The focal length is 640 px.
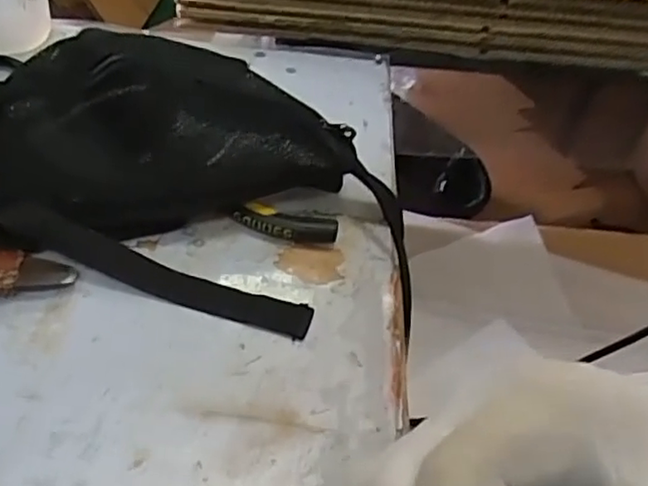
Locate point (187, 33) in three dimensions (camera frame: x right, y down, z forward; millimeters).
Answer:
(-134, -203, 621)

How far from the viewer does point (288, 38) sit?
24.73 inches

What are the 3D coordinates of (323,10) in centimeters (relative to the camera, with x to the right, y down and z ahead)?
(-0.5, -21.5, 61.6)

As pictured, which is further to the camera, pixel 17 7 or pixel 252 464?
pixel 17 7

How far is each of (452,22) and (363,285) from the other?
1.076 feet

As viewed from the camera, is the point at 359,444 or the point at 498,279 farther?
the point at 498,279

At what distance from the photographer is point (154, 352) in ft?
1.142

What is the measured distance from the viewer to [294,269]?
0.412 meters

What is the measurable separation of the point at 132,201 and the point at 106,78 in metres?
0.081

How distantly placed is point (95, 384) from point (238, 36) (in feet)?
1.325

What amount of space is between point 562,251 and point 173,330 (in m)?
0.679

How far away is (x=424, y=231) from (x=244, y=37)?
386 mm

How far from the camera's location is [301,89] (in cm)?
58.6

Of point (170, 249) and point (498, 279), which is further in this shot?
point (498, 279)

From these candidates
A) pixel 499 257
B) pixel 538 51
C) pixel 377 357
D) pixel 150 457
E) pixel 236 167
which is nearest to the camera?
pixel 150 457

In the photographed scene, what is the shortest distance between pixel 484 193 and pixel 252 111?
0.707m

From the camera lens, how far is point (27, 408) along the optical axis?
31.0 centimetres

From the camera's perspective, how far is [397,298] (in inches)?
16.08

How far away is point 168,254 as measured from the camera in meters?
0.405

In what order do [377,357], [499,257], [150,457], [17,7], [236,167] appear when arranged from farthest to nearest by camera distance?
1. [499,257]
2. [17,7]
3. [236,167]
4. [377,357]
5. [150,457]

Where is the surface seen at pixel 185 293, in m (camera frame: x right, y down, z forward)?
(-0.085, 0.031, 0.383)

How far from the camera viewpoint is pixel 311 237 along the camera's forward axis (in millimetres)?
429

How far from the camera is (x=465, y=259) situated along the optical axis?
0.945 meters
